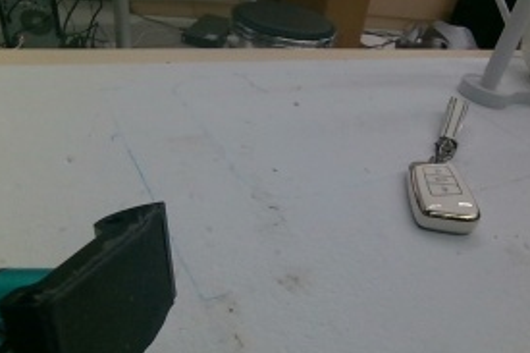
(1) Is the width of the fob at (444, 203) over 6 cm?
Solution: Nope.
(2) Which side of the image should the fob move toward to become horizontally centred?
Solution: Left.
